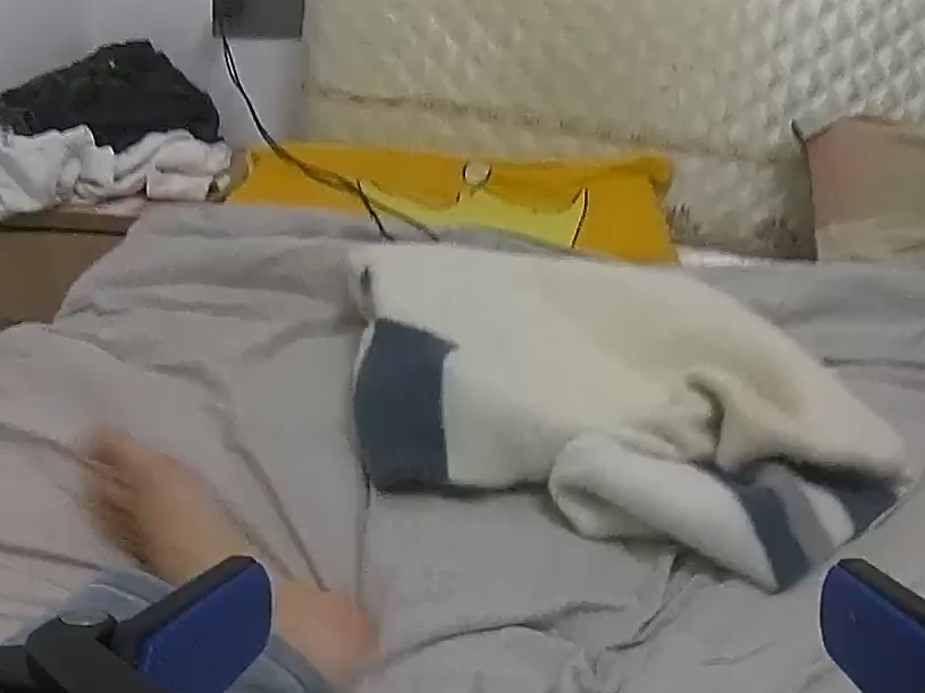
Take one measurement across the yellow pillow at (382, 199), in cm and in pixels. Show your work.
Real size ≈ 62.1 cm
Edge pixels: (229, 195), (659, 208)
Size in the image = √((659 − 229)² + (208 − 195)²) = 430 px
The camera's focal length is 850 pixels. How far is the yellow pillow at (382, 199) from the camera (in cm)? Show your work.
Distance = focal length × real size ÷ size in the image = 850 × 62.1 ÷ 430 = 122.8 cm
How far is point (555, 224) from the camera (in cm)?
113.6
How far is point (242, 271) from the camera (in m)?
0.931
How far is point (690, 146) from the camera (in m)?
1.374
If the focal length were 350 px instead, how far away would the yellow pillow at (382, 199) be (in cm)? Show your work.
Distance = focal length × real size ÷ size in the image = 350 × 62.1 ÷ 430 = 50.5 cm
